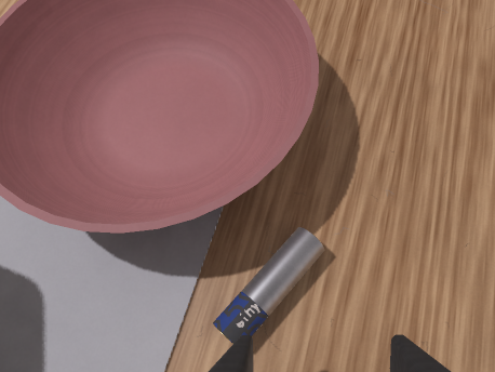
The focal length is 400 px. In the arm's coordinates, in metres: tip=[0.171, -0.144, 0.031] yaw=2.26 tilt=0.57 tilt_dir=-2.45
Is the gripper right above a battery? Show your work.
Battery: pixel (269, 286)
Where the gripper would land: (313, 358)
Gap right in the picture ≈ -0.017 m
Gap up in the picture ≈ 0.025 m
Picture right, in the arm's axes = (cos(yaw), sin(yaw)) = (cos(2.26), sin(2.26)) = (-0.636, 0.772)
Picture up, in the arm's axes = (-sin(yaw), cos(yaw)) = (-0.772, -0.636)
Move = gap right × picture right + gap up × picture up = -0.017 × (-0.636, 0.772) + 0.025 × (-0.772, -0.636) = (-0.008, -0.029) m
New position = tip + move = (0.171, -0.144) + (-0.008, -0.029) = (0.163, -0.173) m
Length of the move = √((-0.008)² + (-0.029)²) = 0.030 m
Lined up (within 0.02 m)? 0.030 ≥ 0.02, so no
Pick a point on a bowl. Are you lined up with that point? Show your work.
Bowl: pixel (136, 106)
Where the gripper would land: (313, 358)
Gap right in the picture ≈ -0.082 m
Gap up in the picture ≈ 0.113 m
Picture right, in the arm's axes = (cos(yaw), sin(yaw)) = (cos(2.26), sin(2.26)) = (-0.636, 0.772)
Picture up, in the arm's axes = (-sin(yaw), cos(yaw)) = (-0.772, -0.636)
Move = gap right × picture right + gap up × picture up = -0.082 × (-0.636, 0.772) + 0.113 × (-0.772, -0.636) = (-0.035, -0.135) m
New position = tip + move = (0.171, -0.144) + (-0.035, -0.135) = (0.136, -0.279) m
Length of the move = √((-0.035)² + (-0.135)²) = 0.139 m
Lined up (within 0.02 m)? 0.139 ≥ 0.02, so no
